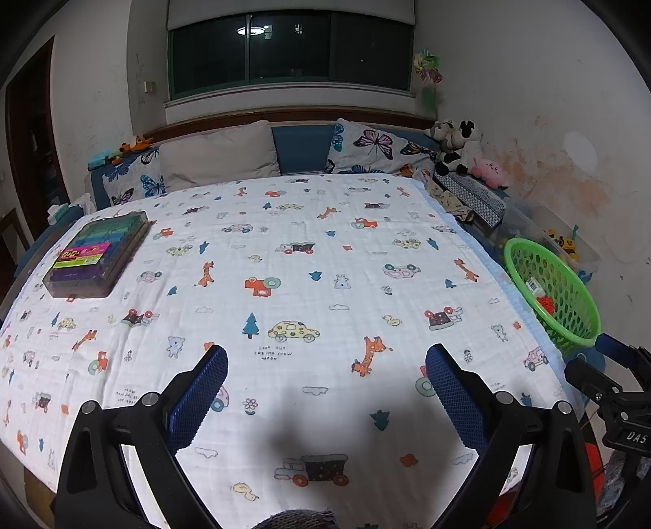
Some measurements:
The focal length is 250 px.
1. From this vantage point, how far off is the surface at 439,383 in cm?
9.1 centimetres
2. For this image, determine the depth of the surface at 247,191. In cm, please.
52.0 centimetres
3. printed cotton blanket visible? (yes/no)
Yes
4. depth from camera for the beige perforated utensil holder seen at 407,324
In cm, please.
I'd need a view that shows the beige perforated utensil holder, and this one doesn't.
